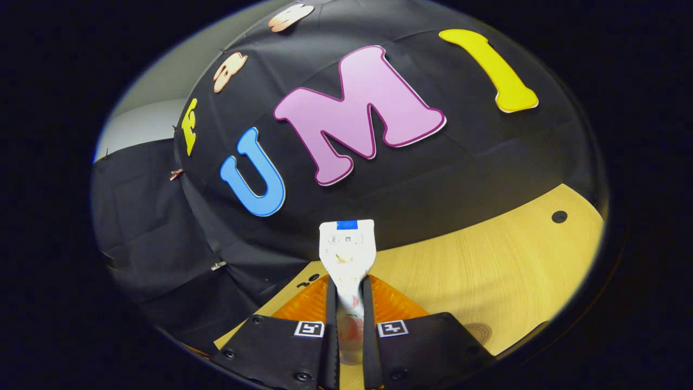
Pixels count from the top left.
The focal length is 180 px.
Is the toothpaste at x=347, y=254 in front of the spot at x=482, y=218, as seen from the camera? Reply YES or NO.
YES
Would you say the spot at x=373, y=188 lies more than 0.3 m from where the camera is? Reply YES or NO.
YES
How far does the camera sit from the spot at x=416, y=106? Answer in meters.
approx. 0.318 m
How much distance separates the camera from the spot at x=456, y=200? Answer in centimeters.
approx. 40.7 cm
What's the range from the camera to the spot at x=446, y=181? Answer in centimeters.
approx. 39.0 cm
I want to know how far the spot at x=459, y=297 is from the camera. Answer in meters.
approx. 0.233 m
